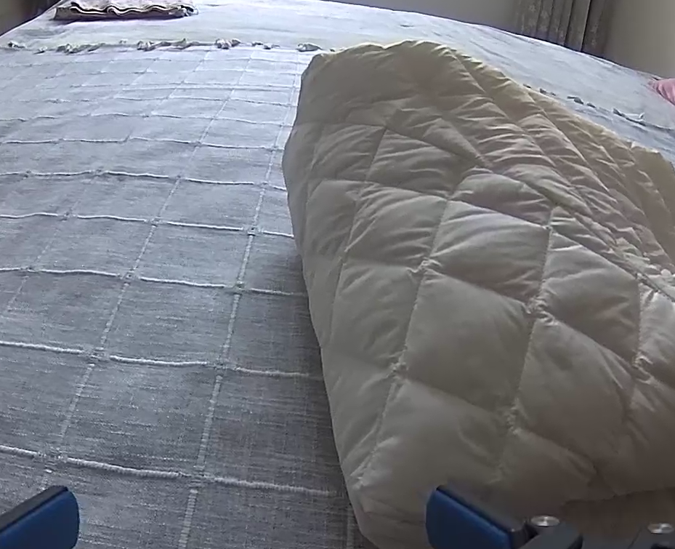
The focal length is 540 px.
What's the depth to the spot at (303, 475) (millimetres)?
Maybe 232mm.

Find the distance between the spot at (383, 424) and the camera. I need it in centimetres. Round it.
About 19cm from the camera.

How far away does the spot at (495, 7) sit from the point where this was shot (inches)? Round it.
Depth: 90in.

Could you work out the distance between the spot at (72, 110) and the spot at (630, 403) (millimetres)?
Best guess: 608mm.

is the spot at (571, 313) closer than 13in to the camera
Yes.

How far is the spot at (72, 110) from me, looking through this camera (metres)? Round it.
Depth: 0.55m.

